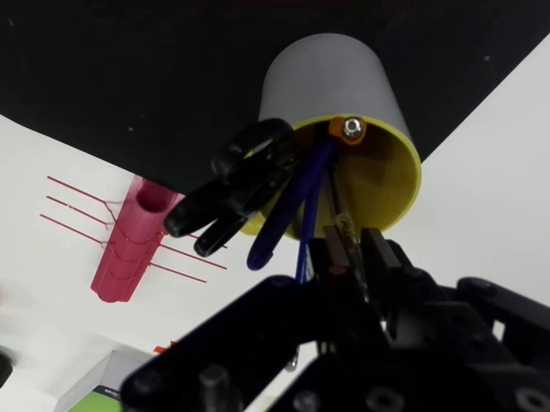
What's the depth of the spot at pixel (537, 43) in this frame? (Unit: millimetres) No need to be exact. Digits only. 229
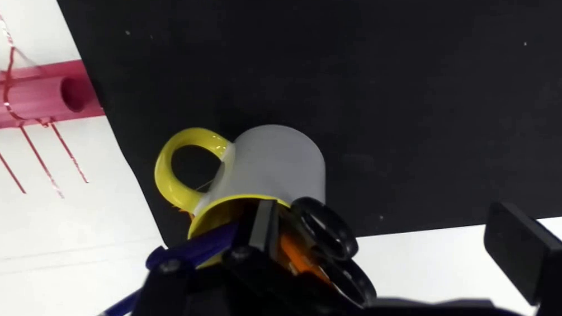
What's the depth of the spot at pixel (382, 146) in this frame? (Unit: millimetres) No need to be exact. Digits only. 294
